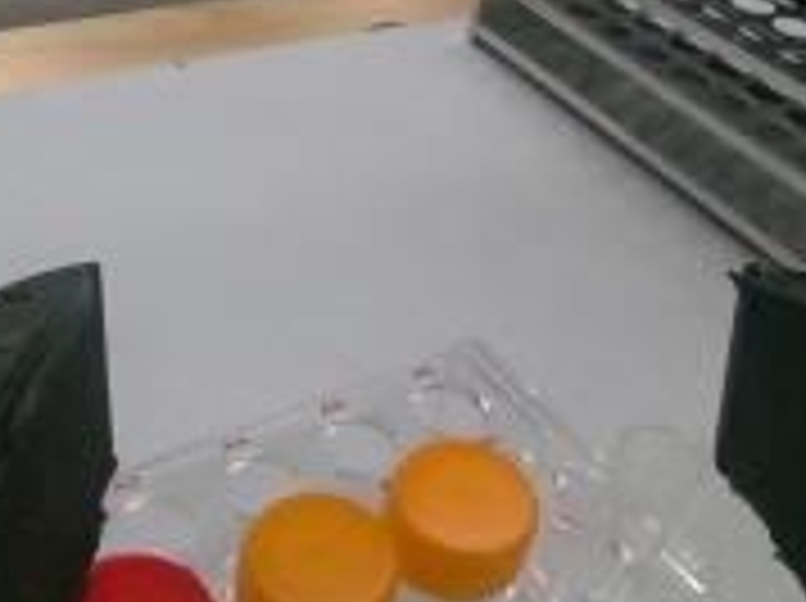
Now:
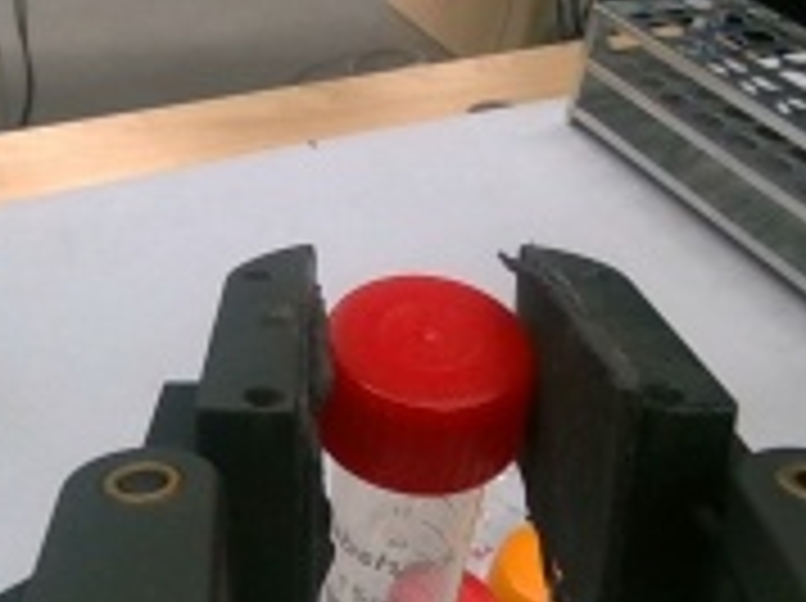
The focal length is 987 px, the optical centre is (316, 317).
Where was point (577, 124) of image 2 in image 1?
[478, 43]
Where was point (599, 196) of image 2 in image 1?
[500, 120]
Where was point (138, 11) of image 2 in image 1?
out of view
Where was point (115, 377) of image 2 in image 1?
out of view
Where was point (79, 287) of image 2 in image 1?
out of view
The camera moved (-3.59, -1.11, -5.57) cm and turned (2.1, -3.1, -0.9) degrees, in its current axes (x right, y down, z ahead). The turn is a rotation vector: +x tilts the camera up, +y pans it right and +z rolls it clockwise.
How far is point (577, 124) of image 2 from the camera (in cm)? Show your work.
Match in image 1: (478, 43)
Lens distortion: small
Corrected for the turn = (478, 43) rotated by (-2.1, 3.1, 0.9) degrees = (536, 82)
Shift in y = 82 - 124 = -42 px
Pixels from centre = 82 - 317 = -235 px
Depth = (focal length * move down - pixels from centre * move ahead) / shift = (987 * (-1.11) - (-235) * (-5.57)) / (-42) = (-1095.57 - 1308.95) / (-42) = -2404.52 / (-42) = 57.3 cm
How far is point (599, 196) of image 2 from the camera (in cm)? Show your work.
Match in image 1: (500, 120)
Lens distortion: small
Corrected for the turn = (500, 120) rotated by (-2.1, 3.1, 0.9) degrees = (557, 159)
Shift in x = 557 - 599 = -42 px
Pixels from centre = 557 - 316 = 241 px
Depth = (focal length * move right - pixels from centre * move ahead) / shift = (987 * (-3.59) - 241 * (-5.57)) / (-42) = (-3543.33 - (-1342.37)) / (-42) = -2200.96 / (-42) = 52.4 cm
